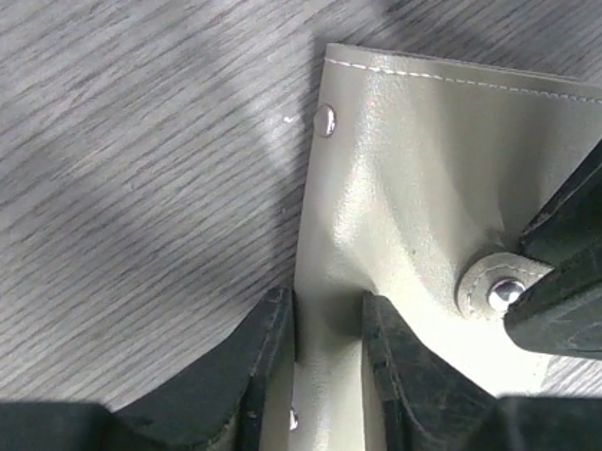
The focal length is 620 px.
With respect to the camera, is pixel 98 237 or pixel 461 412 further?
pixel 98 237

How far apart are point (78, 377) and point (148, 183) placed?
0.157 ft

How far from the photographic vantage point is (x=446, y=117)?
0.134 m

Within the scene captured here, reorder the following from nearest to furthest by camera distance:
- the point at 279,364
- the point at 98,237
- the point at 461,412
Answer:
1. the point at 461,412
2. the point at 279,364
3. the point at 98,237

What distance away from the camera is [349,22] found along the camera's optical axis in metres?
0.132

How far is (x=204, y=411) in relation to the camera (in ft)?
0.258

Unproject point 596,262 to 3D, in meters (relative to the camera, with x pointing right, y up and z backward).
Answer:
(0.052, -0.006, -0.107)

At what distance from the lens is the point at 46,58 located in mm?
117

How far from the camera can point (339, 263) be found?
0.461ft

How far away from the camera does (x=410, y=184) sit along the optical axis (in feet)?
0.452

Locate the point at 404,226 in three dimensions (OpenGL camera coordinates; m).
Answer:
(0.024, 0.000, -0.141)

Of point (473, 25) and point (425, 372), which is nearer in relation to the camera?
point (425, 372)

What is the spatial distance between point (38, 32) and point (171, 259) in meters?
0.052

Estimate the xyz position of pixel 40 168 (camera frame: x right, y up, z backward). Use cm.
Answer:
(-5.1, 1.1, -12.4)

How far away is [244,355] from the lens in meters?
0.102

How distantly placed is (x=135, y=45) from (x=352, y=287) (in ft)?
0.228

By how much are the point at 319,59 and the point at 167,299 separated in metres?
0.063

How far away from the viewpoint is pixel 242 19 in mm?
125

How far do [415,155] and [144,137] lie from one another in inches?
2.27

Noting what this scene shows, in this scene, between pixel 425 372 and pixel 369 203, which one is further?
pixel 369 203

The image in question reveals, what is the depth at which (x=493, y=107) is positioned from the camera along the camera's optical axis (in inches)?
5.38

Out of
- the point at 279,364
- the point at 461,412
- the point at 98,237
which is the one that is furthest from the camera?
the point at 98,237
